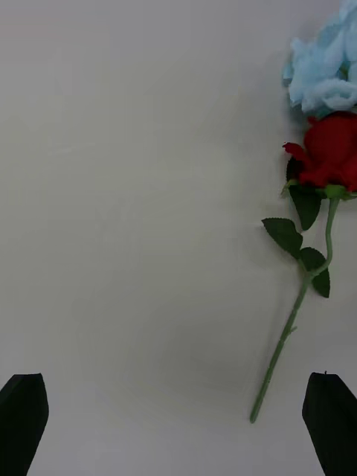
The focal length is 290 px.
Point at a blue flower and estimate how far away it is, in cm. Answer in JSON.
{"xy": [327, 73], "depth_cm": 21.6}
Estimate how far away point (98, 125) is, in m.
0.25
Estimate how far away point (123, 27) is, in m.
0.24
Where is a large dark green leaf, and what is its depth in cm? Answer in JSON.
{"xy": [285, 233], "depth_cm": 25.5}
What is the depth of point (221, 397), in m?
0.30
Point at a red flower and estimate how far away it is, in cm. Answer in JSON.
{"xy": [330, 149], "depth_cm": 21.8}
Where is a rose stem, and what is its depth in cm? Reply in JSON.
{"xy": [288, 329], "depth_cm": 29.3}
